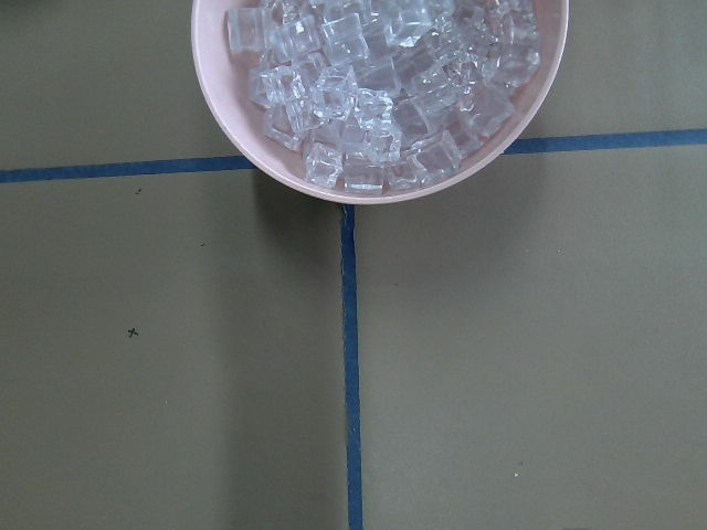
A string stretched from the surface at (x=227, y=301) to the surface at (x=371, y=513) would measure 18.8 cm.
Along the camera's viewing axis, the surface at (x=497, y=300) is 36.3 cm out.
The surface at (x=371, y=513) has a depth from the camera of 37.0 cm.
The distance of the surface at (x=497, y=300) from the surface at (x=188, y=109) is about 27.1 cm.
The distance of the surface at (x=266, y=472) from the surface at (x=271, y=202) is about 20.0 cm.
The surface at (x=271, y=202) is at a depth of 38.1 cm.
